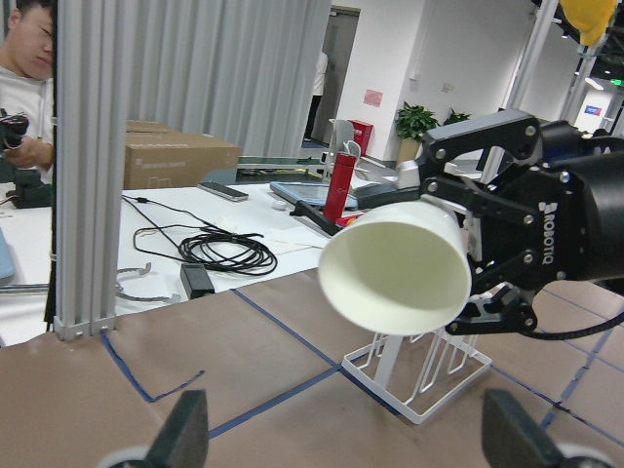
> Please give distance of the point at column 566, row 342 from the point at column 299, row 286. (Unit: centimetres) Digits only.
52.9
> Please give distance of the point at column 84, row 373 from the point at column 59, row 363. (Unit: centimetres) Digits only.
3.3
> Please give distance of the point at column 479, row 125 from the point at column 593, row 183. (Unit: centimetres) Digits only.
7.5
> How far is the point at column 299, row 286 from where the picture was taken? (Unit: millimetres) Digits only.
840
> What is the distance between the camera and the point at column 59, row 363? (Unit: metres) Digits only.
0.520
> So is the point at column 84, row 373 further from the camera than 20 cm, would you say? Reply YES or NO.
YES
